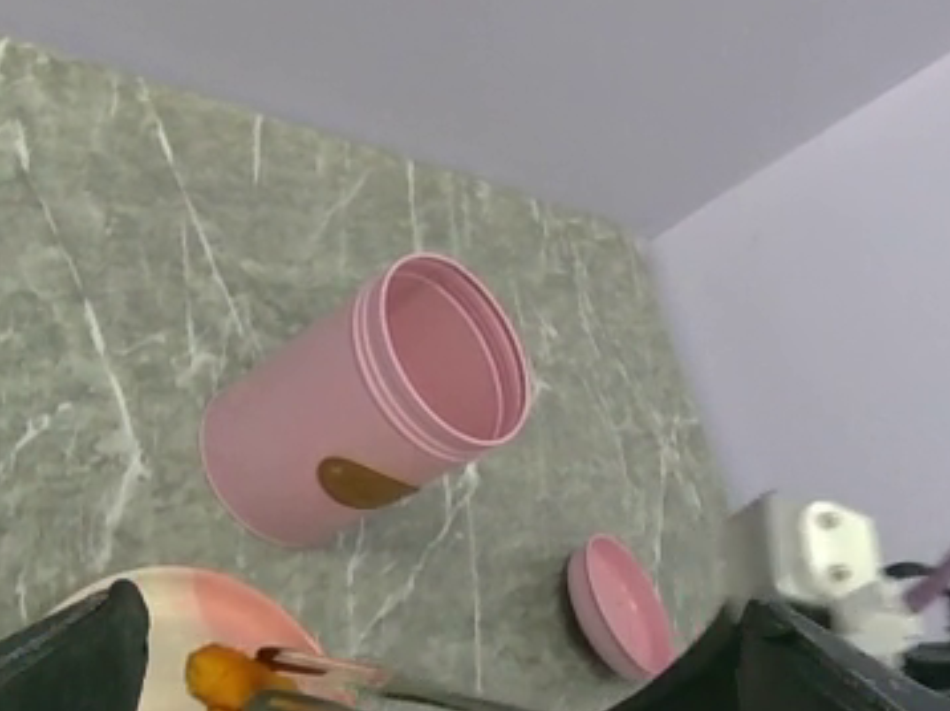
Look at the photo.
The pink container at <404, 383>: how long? about 18.4 centimeters
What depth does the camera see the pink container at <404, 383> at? about 48.2 centimeters
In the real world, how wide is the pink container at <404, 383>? about 9.9 centimeters
